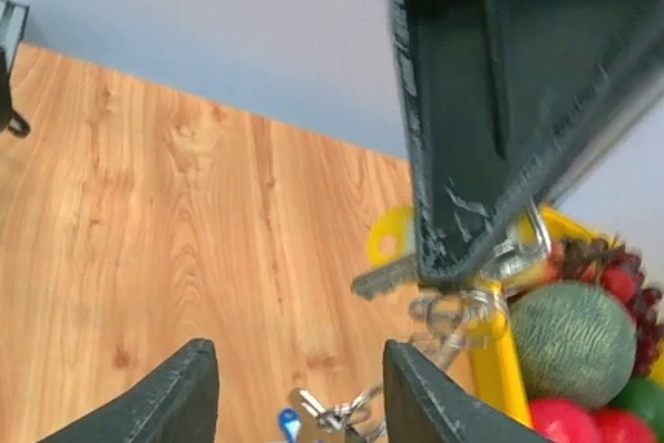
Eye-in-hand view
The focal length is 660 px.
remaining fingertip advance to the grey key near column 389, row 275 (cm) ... 3.3
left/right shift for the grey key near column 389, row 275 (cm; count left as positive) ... -2.8
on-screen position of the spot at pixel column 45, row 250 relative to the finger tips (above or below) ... above
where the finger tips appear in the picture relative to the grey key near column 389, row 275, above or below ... below
